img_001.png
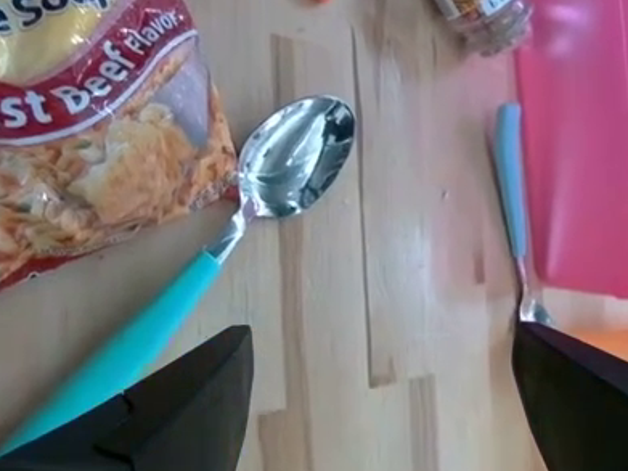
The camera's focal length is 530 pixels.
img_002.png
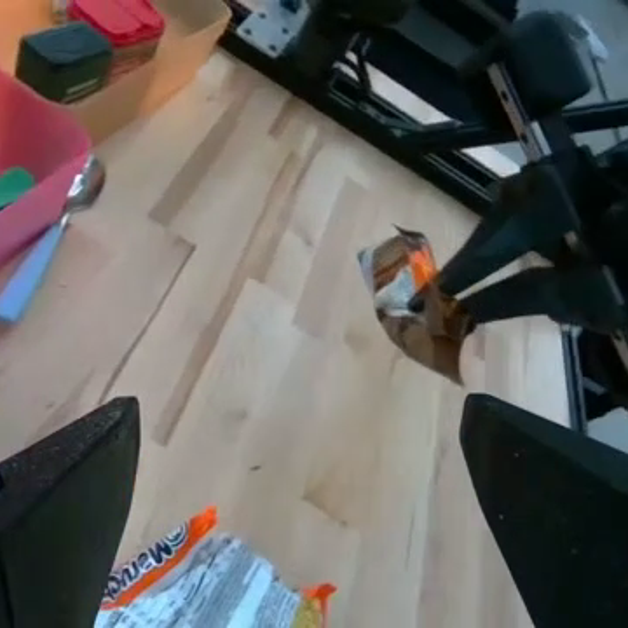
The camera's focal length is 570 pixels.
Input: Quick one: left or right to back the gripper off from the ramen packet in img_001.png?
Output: Right
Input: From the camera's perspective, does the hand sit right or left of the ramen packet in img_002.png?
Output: Left
